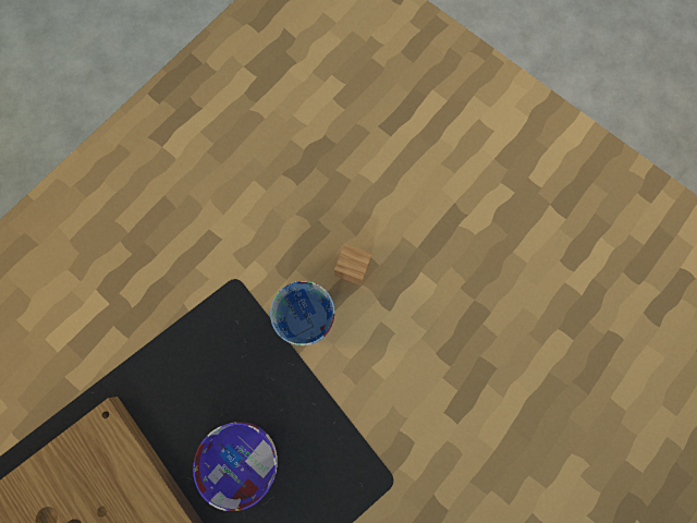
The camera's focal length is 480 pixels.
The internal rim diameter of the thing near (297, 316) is 6.2cm.
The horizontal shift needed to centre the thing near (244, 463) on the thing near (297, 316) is 16.4cm.
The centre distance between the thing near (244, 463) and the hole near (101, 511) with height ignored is 13.8cm.
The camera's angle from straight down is 12°.
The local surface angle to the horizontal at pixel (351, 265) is 0°.
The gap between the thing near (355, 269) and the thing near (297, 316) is 2.8cm.
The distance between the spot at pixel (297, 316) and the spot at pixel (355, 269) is 8.5cm.
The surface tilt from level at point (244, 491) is 1°.
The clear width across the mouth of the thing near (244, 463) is 7.9cm.
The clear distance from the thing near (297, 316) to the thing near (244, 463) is 9.1cm.
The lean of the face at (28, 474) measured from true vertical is 90°.
